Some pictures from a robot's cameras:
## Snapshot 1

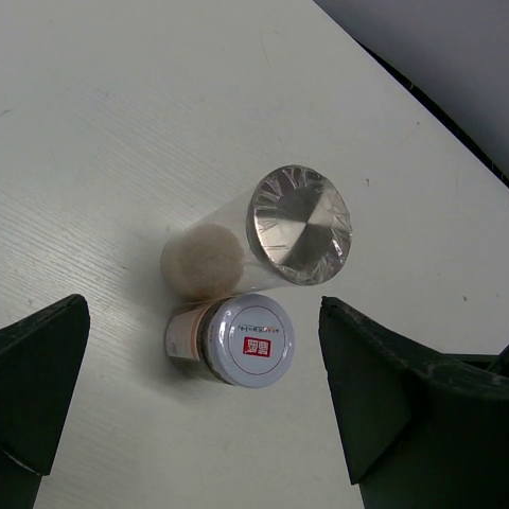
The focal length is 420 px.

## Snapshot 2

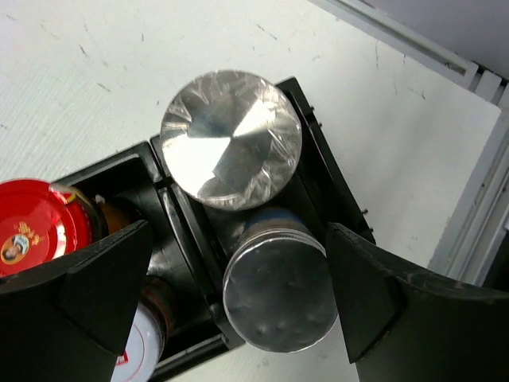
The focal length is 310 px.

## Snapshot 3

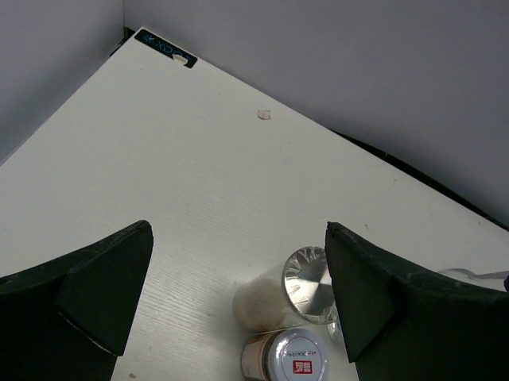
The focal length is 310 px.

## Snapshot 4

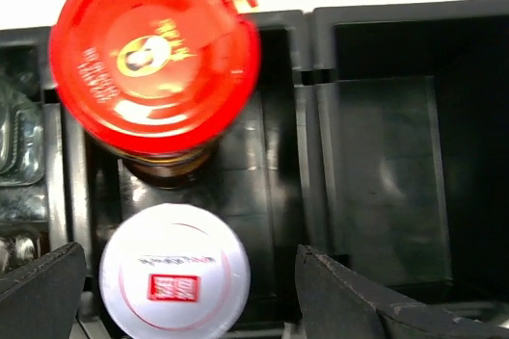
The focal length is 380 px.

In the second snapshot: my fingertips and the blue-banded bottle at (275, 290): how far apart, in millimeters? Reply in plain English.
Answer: About 33 mm straight-line.
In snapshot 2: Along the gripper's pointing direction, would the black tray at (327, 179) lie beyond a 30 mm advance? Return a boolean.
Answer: True
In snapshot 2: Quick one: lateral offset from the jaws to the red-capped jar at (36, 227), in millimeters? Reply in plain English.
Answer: Roughly 103 mm to the left for the red-capped jar at (36, 227).
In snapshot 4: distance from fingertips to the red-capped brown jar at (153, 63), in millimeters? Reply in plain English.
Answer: Distance is 71 mm.
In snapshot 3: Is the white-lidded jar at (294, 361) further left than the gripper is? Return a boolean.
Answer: False
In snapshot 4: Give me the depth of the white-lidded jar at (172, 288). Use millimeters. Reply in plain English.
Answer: Maybe 155 mm.
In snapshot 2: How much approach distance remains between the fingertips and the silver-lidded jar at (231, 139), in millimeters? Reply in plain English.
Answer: Something like 33 mm.
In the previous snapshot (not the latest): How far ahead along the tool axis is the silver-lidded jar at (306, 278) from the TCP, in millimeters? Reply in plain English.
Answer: About 35 mm, forward only.
